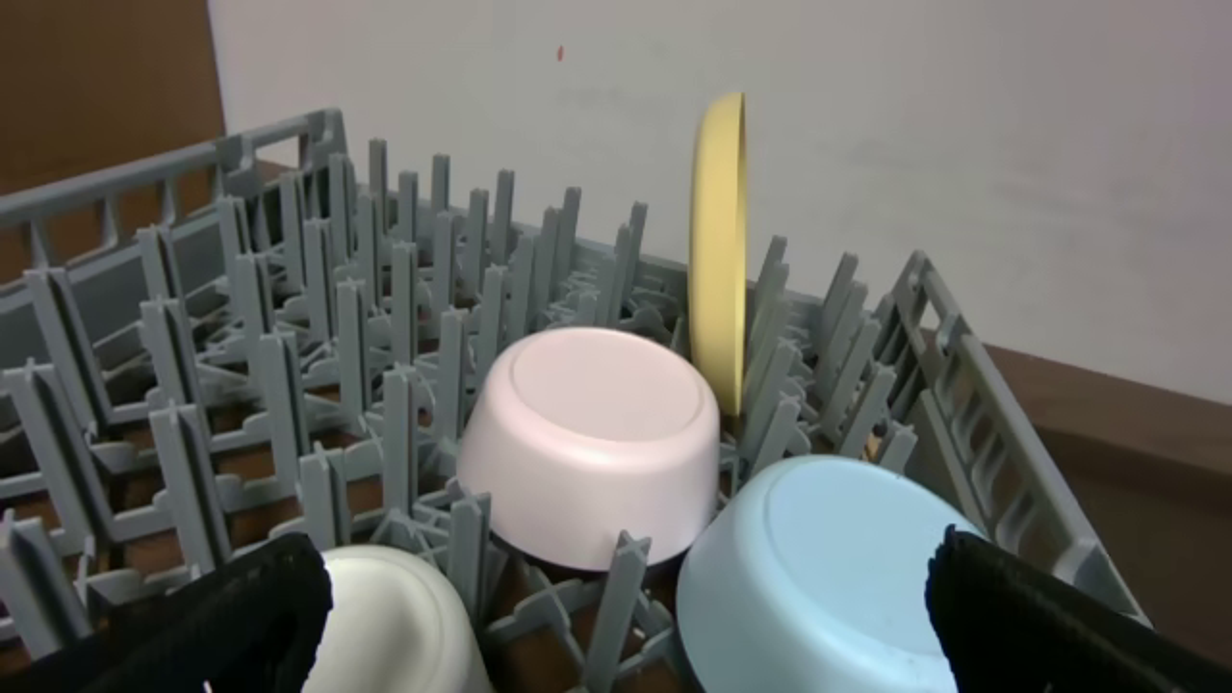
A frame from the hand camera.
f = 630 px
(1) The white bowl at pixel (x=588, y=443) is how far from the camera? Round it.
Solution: 23cm
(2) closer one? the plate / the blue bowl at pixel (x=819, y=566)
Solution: the blue bowl
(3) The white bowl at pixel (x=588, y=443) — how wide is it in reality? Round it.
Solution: 10cm
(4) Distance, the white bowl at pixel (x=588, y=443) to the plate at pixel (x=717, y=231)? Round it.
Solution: 12cm
